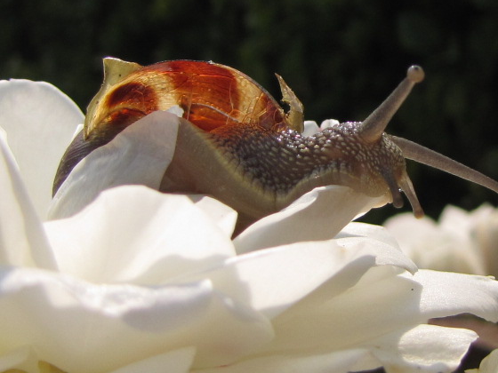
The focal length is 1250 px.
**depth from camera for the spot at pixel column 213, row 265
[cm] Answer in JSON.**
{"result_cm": 11.1}

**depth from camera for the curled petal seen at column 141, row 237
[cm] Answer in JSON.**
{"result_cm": 11.3}

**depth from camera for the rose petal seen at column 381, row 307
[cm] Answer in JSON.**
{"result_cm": 12.6}

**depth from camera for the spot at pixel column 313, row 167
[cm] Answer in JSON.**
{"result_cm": 15.4}

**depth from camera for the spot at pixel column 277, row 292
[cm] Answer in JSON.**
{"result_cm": 11.4}

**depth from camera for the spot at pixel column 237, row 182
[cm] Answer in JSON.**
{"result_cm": 14.9}

